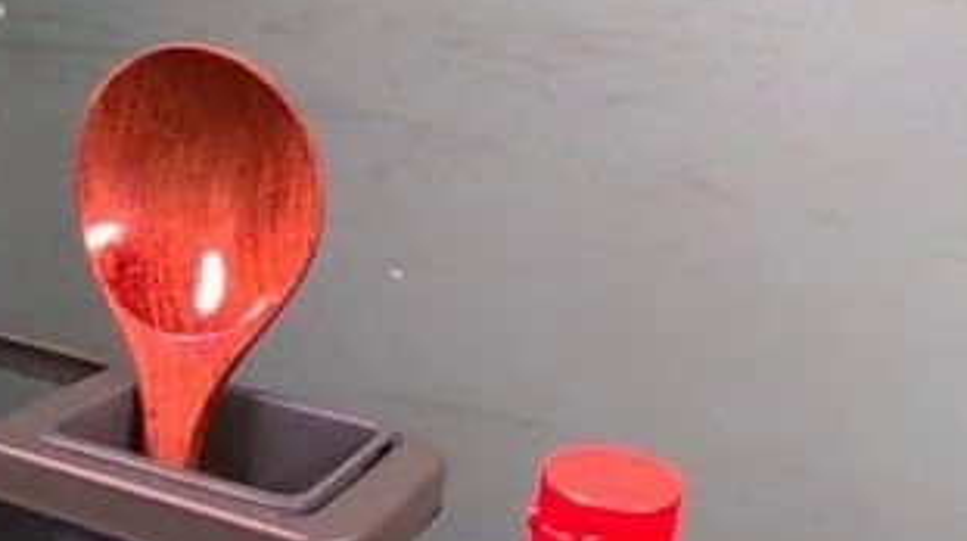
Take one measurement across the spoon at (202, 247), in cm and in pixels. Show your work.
Physical size ≈ 5.4 cm
Endpoints: (100, 279), (320, 211)
Size in pixels = √((320 - 100)² + (279 - 211)²) = 230 px
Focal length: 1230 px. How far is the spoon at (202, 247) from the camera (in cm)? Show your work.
Depth = focal length · physical size / size in pixels = 1230 · 5.4 / 230 = 28.9 cm
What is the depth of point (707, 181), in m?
0.76
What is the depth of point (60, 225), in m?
0.93
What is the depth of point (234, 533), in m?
0.23
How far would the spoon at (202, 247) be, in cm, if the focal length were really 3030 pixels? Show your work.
Depth = focal length · physical size / size in pixels = 3030 · 5.4 / 230 = 71.1 cm
